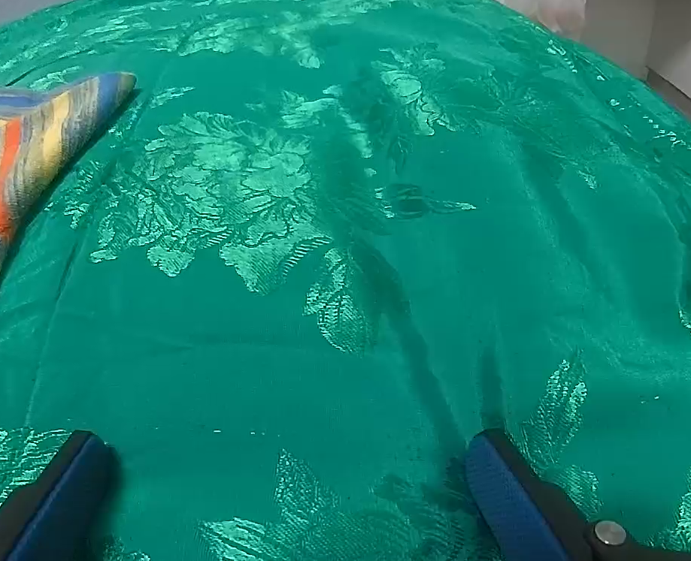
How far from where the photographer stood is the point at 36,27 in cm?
51.6

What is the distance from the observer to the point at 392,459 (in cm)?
9.1

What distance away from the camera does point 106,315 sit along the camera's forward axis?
4.64 inches

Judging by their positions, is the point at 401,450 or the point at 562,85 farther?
the point at 562,85

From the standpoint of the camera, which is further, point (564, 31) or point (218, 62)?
point (564, 31)

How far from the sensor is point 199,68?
24.6 cm

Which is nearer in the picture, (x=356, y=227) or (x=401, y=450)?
(x=401, y=450)

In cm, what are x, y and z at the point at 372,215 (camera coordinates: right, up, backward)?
(0.8, 2.0, -14.2)

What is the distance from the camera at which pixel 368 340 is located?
11.2cm

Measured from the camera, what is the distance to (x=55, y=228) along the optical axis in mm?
147

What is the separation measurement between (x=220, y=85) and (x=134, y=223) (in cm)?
11.5

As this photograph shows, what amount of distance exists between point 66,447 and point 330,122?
15.7cm

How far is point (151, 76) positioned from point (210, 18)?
0.143 meters

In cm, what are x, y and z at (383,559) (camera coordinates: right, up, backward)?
(0.9, -5.3, -7.7)

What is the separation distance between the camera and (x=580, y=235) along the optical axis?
0.426ft

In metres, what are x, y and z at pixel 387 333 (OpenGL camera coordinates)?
(0.010, -0.013, -0.113)

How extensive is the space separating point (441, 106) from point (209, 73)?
0.136 metres

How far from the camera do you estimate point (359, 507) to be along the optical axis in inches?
3.31

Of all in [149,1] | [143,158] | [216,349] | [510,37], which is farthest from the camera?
[149,1]

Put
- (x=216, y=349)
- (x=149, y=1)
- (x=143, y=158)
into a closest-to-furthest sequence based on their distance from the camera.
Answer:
(x=216, y=349) → (x=143, y=158) → (x=149, y=1)

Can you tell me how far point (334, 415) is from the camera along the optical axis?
0.099 m

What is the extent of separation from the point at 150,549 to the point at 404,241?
103 millimetres

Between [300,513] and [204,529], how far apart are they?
0.065 feet
